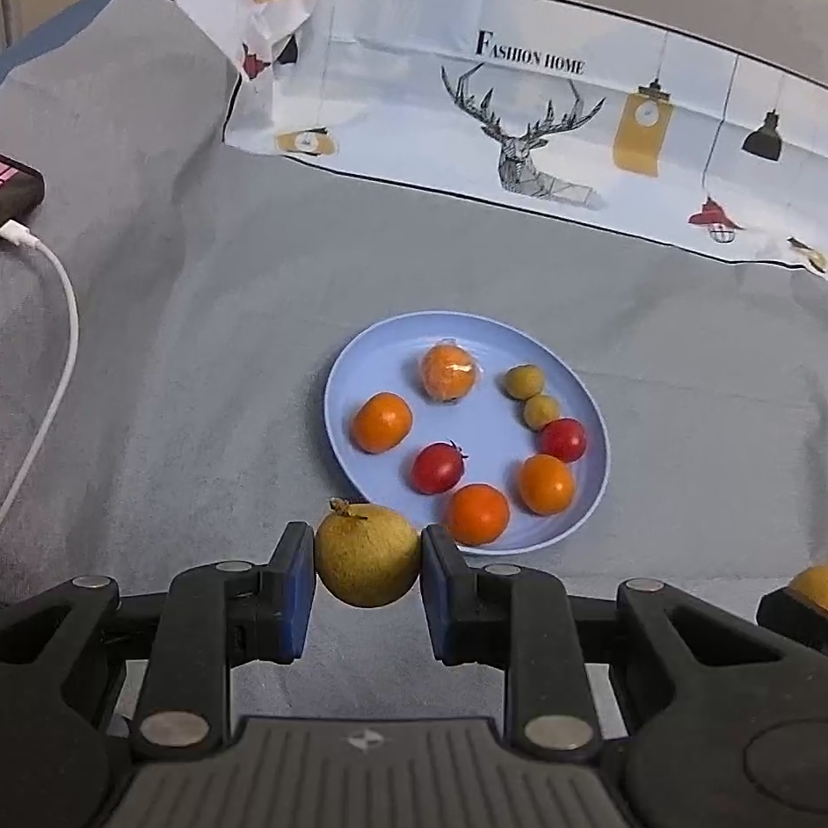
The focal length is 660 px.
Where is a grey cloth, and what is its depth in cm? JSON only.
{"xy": [782, 425], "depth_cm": 49.7}
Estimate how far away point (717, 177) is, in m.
0.706
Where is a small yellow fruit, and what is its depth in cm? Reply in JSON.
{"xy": [367, 545], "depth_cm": 13.2}
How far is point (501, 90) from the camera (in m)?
0.681
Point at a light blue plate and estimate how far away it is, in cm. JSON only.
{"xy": [484, 425], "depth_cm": 44.6}
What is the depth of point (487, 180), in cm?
65.7
